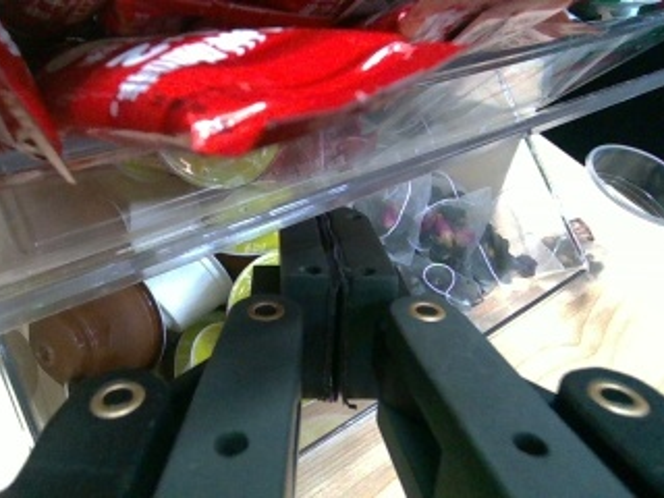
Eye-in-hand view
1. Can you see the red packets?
yes
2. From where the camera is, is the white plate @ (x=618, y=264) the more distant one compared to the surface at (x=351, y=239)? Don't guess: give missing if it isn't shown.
missing
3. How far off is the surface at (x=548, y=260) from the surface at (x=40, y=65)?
roughly 257 millimetres
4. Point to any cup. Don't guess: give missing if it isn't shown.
(x=648, y=187)
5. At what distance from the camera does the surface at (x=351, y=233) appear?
roughly 102 millimetres
